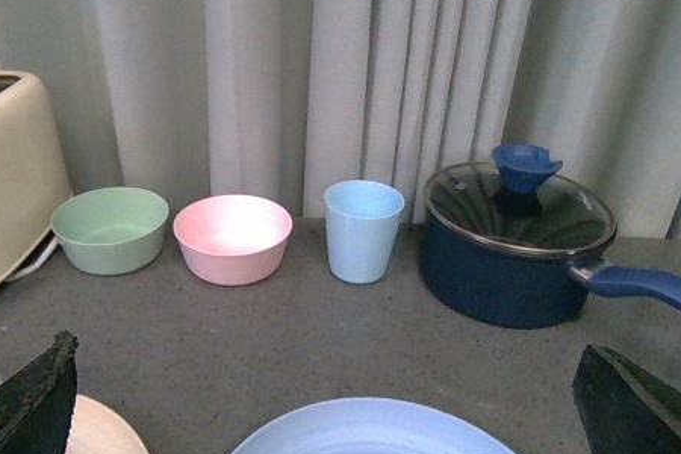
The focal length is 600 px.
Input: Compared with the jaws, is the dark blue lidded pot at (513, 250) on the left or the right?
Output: right
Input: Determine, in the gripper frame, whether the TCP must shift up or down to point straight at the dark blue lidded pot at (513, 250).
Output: down
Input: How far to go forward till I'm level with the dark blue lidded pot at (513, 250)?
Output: 33.6 centimeters
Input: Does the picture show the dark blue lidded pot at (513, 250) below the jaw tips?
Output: no
